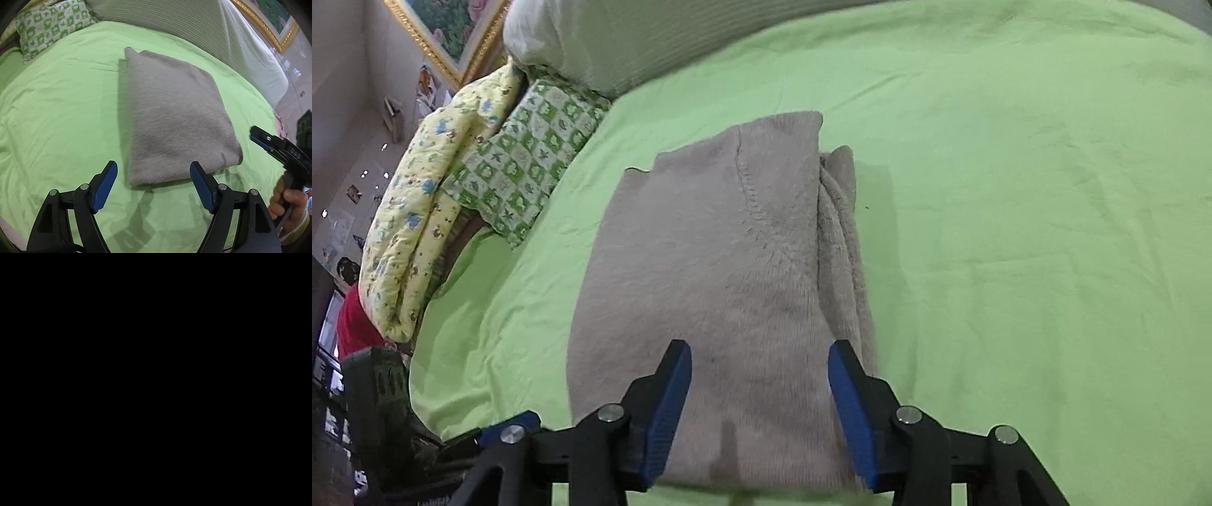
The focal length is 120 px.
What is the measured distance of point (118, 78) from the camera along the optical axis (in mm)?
241

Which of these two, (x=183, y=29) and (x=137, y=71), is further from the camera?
(x=183, y=29)

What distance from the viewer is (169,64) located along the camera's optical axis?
0.254 m

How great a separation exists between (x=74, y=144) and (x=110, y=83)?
0.480 feet

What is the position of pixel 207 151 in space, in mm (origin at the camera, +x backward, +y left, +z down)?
(-174, -83, 35)

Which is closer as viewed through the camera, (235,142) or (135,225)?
(135,225)

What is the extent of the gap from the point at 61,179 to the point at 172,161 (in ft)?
0.525

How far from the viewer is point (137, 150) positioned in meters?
0.145

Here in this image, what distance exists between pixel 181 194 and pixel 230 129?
0.154 meters

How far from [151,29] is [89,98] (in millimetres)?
429

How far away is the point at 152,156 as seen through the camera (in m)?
0.145

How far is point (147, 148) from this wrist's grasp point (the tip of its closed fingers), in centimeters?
2.1

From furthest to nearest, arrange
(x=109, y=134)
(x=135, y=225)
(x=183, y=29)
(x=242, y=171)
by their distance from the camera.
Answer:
(x=183, y=29), (x=242, y=171), (x=109, y=134), (x=135, y=225)

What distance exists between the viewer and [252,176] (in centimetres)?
26.3

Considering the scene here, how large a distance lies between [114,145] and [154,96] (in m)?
0.096

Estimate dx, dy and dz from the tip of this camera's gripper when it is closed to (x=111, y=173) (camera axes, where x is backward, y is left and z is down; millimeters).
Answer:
(35, 38, 4)

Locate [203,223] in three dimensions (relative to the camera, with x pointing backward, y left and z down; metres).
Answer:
(-0.155, -0.089, 0.169)

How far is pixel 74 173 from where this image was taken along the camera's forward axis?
0.437 ft

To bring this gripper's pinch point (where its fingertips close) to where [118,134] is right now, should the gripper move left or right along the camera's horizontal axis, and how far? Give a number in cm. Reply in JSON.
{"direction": "left", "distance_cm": 5.7}

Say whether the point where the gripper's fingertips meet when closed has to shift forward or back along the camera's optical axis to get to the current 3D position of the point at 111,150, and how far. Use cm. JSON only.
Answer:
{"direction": "forward", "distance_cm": 3.9}

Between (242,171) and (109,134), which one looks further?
(242,171)

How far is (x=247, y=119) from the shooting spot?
1.128ft

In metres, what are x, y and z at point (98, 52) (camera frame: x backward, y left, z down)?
(-0.262, 0.159, -0.220)

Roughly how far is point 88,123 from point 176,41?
44.3 centimetres

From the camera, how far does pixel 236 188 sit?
8.95 inches

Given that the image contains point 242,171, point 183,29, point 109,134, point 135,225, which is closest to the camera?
point 135,225

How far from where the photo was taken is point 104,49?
0.901ft
